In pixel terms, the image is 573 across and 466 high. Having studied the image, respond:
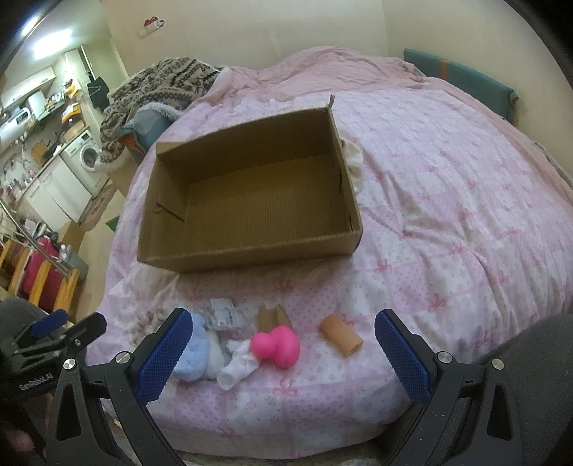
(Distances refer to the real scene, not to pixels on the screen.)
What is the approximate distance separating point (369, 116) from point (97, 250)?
76.57 inches

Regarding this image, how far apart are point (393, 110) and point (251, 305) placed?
70.9cm

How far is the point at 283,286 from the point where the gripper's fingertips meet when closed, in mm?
152

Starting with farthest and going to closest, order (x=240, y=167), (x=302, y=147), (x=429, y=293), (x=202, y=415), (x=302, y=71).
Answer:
(x=302, y=71)
(x=240, y=167)
(x=302, y=147)
(x=429, y=293)
(x=202, y=415)

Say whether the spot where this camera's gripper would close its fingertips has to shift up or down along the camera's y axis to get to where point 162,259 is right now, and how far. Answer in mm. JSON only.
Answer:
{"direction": "up", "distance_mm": 23}

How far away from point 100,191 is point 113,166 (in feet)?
7.084

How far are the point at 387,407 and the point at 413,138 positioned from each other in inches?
21.59

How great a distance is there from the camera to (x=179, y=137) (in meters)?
0.566

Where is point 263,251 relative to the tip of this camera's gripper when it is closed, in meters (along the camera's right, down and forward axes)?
(-0.023, -0.034, 0.102)

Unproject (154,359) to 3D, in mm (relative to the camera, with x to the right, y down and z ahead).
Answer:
(-51, 43, 67)

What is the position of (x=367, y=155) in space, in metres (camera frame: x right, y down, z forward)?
(0.171, -0.193, 0.404)

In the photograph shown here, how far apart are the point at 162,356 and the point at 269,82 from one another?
1.475m

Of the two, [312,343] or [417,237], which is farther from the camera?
[417,237]

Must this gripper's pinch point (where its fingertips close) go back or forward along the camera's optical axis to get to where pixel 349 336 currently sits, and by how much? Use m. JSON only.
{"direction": "forward", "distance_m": 0.076}

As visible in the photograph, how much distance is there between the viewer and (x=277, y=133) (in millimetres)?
292

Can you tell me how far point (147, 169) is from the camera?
479mm

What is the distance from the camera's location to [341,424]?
166 mm

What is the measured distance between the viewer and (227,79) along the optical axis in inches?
33.74

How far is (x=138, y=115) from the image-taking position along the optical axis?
0.496 metres

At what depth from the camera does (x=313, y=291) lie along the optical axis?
0.871 feet

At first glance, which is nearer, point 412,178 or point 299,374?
point 299,374

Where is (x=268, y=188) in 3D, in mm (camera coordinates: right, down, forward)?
(-26, -98, 349)

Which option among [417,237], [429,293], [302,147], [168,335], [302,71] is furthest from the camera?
[302,71]

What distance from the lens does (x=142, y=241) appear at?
0.856 ft

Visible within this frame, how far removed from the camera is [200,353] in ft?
0.665

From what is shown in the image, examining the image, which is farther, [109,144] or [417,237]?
[109,144]

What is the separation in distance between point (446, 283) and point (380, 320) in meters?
0.190
